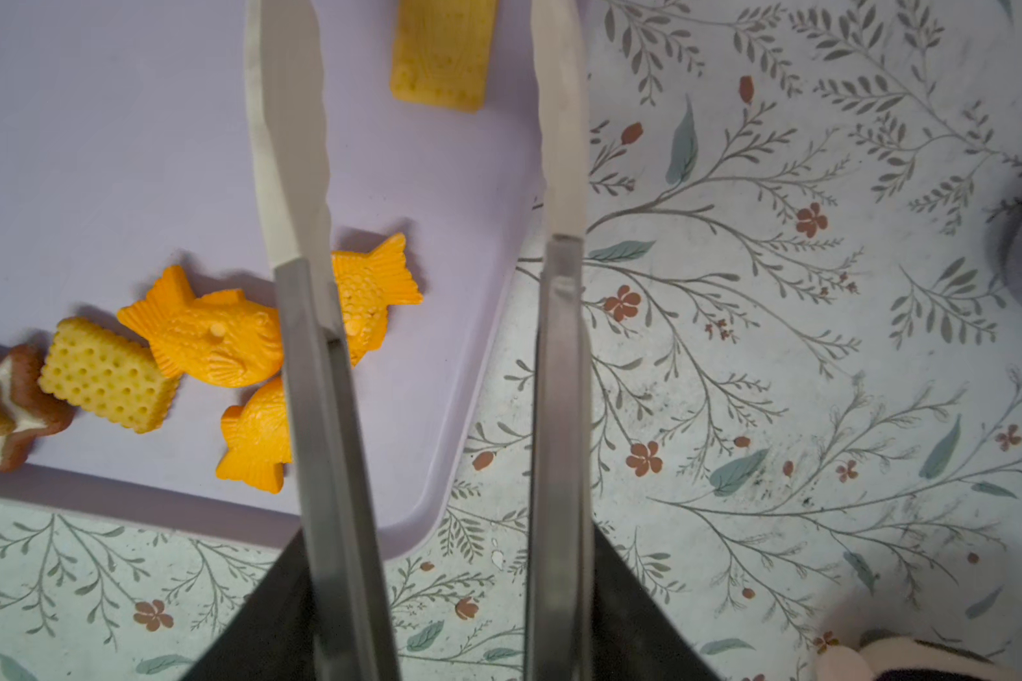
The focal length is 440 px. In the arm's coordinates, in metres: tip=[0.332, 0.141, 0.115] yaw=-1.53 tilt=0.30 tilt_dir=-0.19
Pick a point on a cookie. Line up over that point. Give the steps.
Cookie: pixel (448, 12)
Going straight down, the gripper lands at: (436, 362)
Gap right in the image: about 0.003 m
Gap up in the image: about 0.130 m
Image right, in the arm's axes = (cos(yaw), sin(yaw)) = (cos(-1.53), sin(-1.53)) = (0.041, -0.999)
Image up, in the arm's axes = (-sin(yaw), cos(yaw)) = (0.999, 0.041)
Move = gap right * image right + gap up * image up = 0.003 * (0.041, -0.999) + 0.130 * (0.999, 0.041) = (0.130, 0.002) m
Target = tip + move = (0.332, 0.141) + (0.130, 0.002) = (0.462, 0.143) m
Distance to move = sqrt(0.130^2 + 0.002^2) = 0.130 m
Lined up before the move (within 0.02 m)? 0.130 >= 0.02, so no
